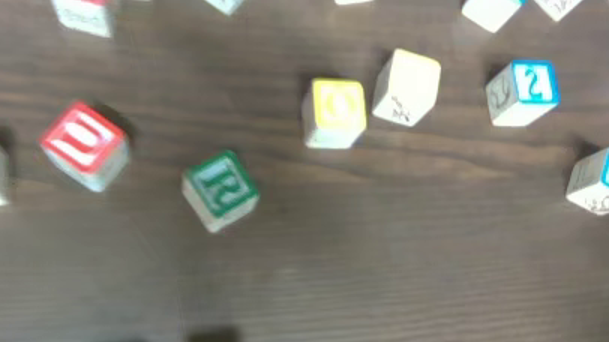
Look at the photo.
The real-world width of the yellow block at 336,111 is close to 3.8 cm.
